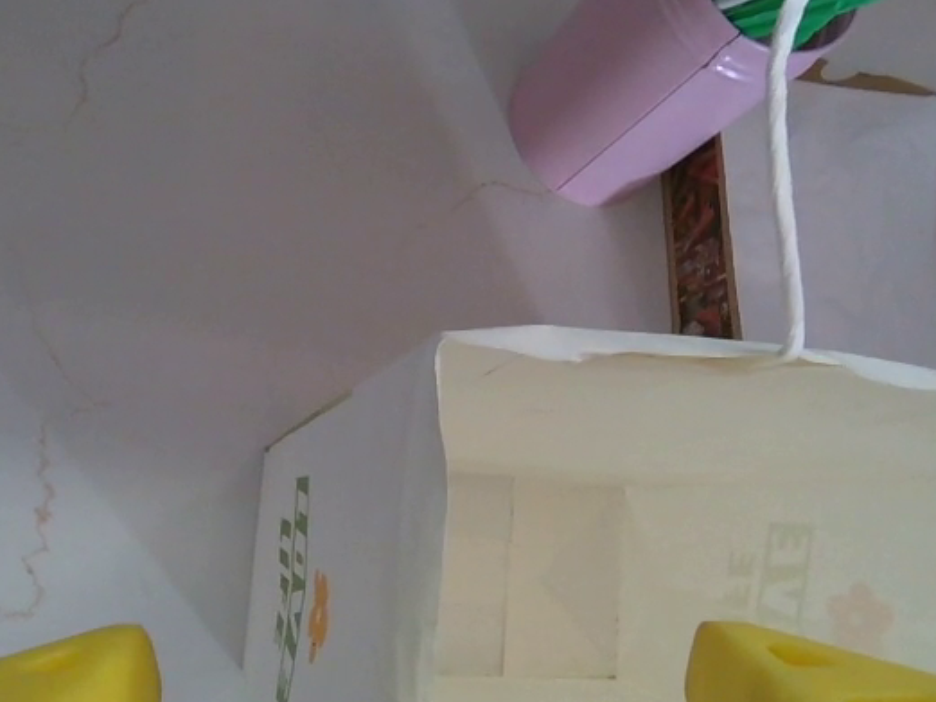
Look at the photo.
For a grab at the centre of this view, which way would the grab be too far relative to the pink cup, left or right? Return JSON. Answer: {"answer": "left"}
After a quarter turn to the right, which edge would the pink cup be closer to, the bottom or top? Return JSON. Answer: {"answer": "bottom"}
